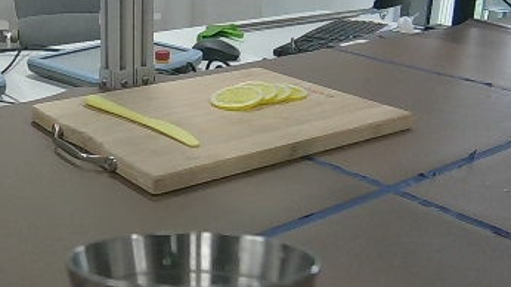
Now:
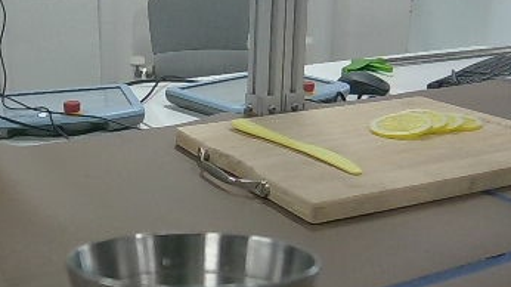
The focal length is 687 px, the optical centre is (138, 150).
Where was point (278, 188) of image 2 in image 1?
[124, 162]
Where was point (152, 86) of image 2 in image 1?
[14, 55]
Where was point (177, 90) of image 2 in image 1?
[39, 60]
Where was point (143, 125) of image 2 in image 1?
[5, 96]
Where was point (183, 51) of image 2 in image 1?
[48, 15]
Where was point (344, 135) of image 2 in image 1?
[187, 108]
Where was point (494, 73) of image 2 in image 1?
[331, 38]
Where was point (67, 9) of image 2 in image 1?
out of view
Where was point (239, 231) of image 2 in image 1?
[88, 205]
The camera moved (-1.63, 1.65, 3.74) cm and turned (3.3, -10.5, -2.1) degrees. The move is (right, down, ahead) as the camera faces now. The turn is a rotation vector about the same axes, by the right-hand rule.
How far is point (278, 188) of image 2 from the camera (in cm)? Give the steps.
Match in image 1: (124, 162)
Lens distortion: small
With the camera's turn undone = (124, 162) rotated by (-3.3, 10.5, 2.1) degrees = (250, 204)
Disparity in x = 250 - 278 = -28 px
Pixels from centre = 250 - 138 = 112 px
Depth = (focal length × move right - pixels from centre × move ahead) / disparity = (687 × (-1.63) - 112 × 3.74) / (-28) = (-1119.81 - 418.88) / (-28) = -1538.69 / (-28) = 55.0 cm
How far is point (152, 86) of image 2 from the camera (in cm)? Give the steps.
Match in image 1: (14, 55)
Lens distortion: small
With the camera's turn undone = (14, 55) rotated by (-3.3, 10.5, 2.1) degrees = (144, 94)
Disparity in x = 144 - 152 = -8 px, too small to triangulate
Estimated depth ≈ 145.2 cm
